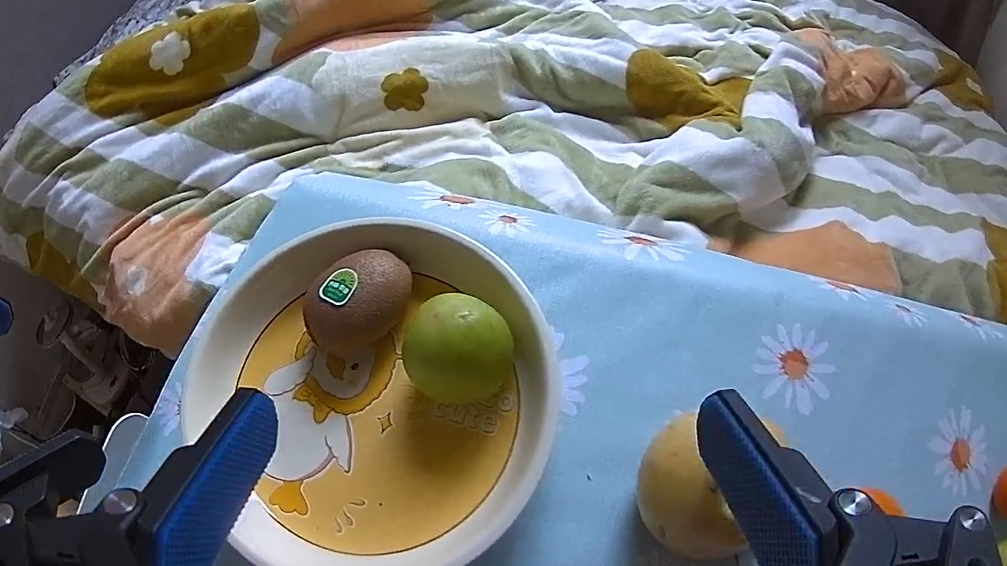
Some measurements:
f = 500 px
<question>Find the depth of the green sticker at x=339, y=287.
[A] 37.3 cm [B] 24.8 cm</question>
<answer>B</answer>
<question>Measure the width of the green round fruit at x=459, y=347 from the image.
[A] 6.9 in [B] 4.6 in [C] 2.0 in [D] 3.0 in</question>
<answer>C</answer>
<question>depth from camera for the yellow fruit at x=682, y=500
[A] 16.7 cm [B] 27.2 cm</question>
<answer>A</answer>
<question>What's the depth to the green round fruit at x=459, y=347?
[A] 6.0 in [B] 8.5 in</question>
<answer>B</answer>
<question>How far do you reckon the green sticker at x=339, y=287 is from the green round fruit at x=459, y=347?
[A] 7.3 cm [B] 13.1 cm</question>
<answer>A</answer>
